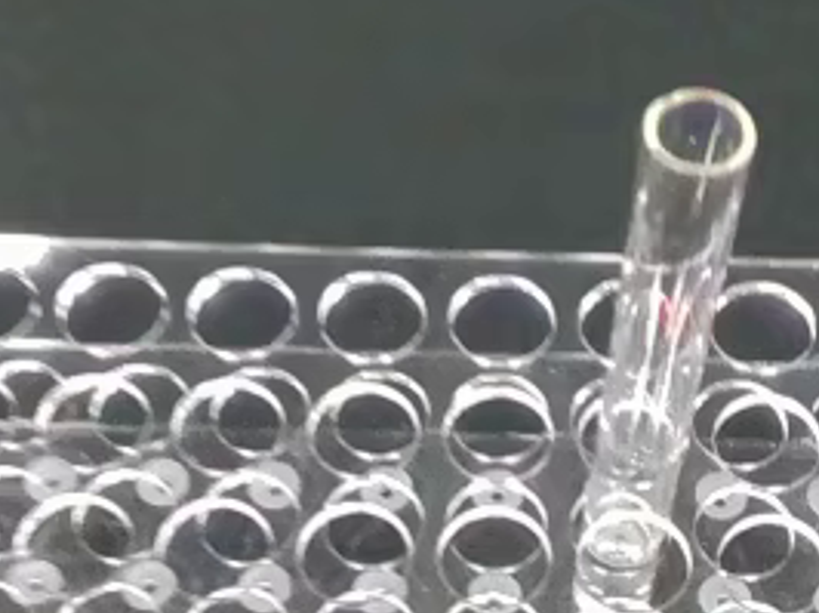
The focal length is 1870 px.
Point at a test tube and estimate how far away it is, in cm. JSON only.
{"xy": [697, 137], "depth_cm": 27.0}
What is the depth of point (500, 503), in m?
0.342
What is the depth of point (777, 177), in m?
0.451
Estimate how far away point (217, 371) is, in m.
0.346
